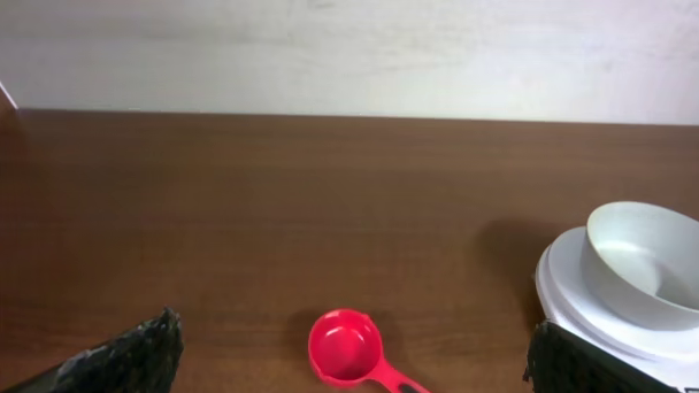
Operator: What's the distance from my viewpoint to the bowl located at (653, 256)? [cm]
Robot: 35.2
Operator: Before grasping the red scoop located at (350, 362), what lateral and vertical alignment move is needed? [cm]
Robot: 0.9 to the left; 17.7 down
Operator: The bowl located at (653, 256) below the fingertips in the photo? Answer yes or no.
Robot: No.
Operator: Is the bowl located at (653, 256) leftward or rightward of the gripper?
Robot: right
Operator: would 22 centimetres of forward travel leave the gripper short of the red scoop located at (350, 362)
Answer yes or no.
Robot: No.
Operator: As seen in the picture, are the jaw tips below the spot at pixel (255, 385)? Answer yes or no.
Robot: No.
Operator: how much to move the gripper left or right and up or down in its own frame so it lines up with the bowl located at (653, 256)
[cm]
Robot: 27.9 to the right; 12.5 down
